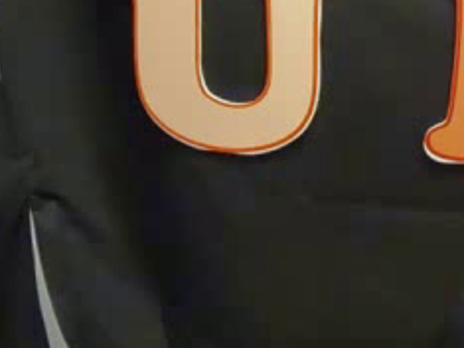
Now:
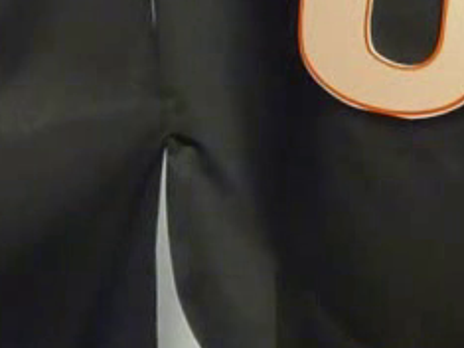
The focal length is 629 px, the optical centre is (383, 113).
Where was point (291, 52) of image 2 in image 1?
[134, 99]
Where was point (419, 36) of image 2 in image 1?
[248, 73]
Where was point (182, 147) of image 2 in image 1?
[45, 202]
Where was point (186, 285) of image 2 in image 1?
[73, 333]
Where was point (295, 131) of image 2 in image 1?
[150, 175]
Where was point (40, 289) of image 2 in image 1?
out of view
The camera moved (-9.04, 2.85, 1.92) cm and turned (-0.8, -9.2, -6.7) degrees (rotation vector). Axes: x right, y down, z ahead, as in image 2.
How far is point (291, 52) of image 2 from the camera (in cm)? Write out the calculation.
Match in image 1: (134, 99)
Lens distortion: too large to triangulate
Depth by eye ≈ 95.7 cm
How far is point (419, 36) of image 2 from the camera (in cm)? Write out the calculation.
Match in image 1: (248, 73)
Lens distortion: too large to triangulate
Depth by eye ≈ 85.8 cm
